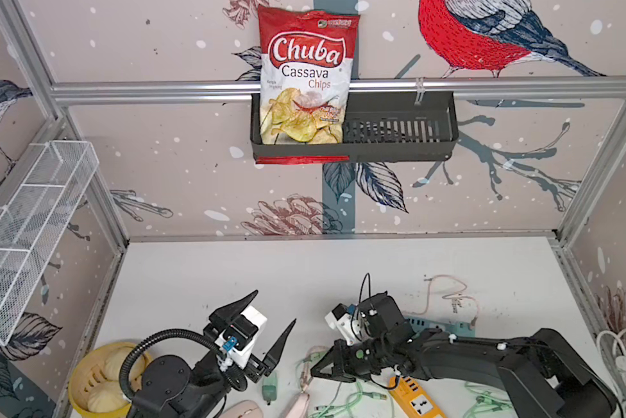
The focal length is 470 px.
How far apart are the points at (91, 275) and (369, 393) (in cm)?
75.6
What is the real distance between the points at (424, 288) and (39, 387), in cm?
86.1
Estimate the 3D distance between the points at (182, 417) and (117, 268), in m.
0.80
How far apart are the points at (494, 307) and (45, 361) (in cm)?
98.8
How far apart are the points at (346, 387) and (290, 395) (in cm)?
11.6
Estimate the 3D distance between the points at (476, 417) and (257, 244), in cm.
69.8
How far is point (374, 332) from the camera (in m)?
0.80
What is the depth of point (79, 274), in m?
1.19
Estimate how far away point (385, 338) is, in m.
0.78
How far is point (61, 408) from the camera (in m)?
0.99
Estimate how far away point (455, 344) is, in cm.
67.2
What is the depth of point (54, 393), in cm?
98.6
